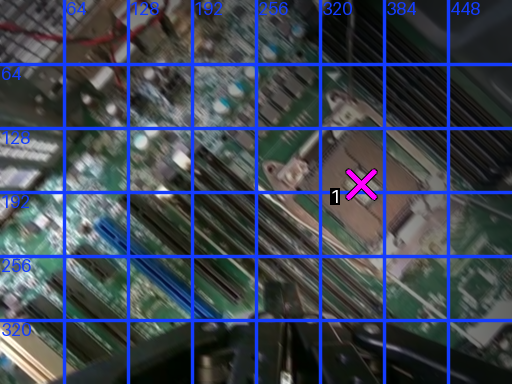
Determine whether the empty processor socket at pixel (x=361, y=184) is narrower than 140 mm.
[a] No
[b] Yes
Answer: [b]
